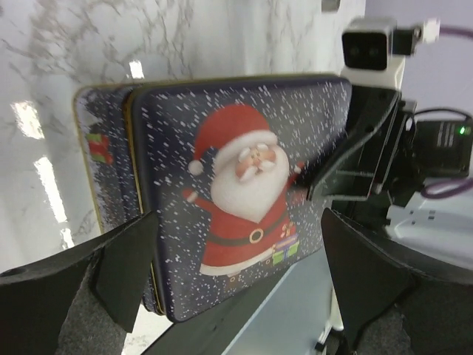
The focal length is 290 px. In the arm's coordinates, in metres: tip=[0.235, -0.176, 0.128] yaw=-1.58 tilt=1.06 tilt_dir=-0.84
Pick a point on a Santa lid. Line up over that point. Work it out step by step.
Santa lid: at (235, 127)
Where the gripper would land: (182, 199)
Gap right in the picture ≈ 0.032 m
Gap up in the picture ≈ 0.041 m
Picture right, in the arm's axes = (cos(yaw), sin(yaw)) = (cos(-1.58), sin(-1.58)) = (-0.009, -1.000)
Picture up, in the arm's axes = (-sin(yaw), cos(yaw)) = (1.000, -0.009)
Move = gap right × picture right + gap up × picture up = 0.032 × (-0.009, -1.000) + 0.041 × (1.000, -0.009) = (0.041, -0.032) m
Target = tip + move = (0.235, -0.176) + (0.041, -0.032) = (0.276, -0.208) m
Length of the move = √(0.041² + (-0.032)²) = 0.052 m
Lined up before the move (within 0.02 m)? 0.052 ≥ 0.02, so no
